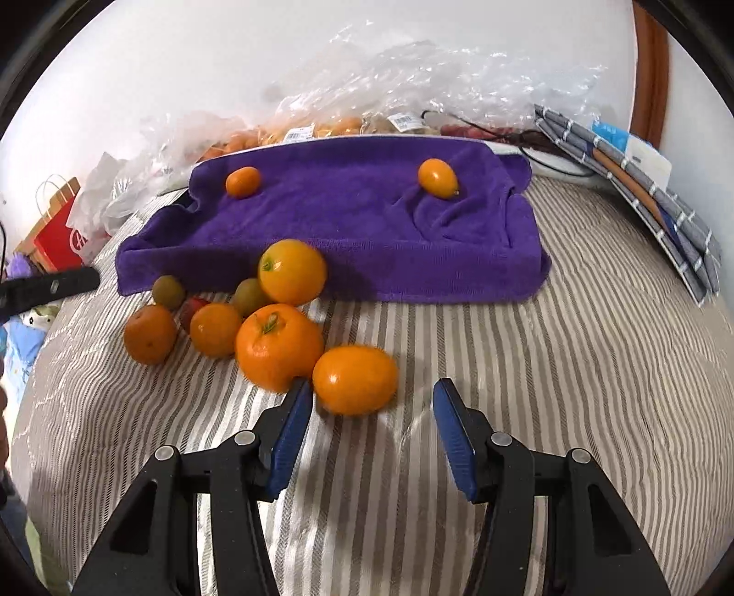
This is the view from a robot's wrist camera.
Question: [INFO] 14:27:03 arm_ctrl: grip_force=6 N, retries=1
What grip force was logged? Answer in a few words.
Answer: 6 N

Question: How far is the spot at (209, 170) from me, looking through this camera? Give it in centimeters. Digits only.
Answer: 27.4

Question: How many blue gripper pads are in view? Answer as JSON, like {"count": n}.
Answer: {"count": 2}

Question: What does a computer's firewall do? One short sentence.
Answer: It filters network traffic to block unwanted connections.

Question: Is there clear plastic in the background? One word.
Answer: Yes

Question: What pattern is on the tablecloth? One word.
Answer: Striped

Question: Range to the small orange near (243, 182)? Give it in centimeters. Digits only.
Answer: 25.8

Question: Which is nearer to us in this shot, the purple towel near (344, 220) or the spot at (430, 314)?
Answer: spot at (430, 314)

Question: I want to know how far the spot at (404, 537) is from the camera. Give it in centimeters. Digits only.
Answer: 8.6

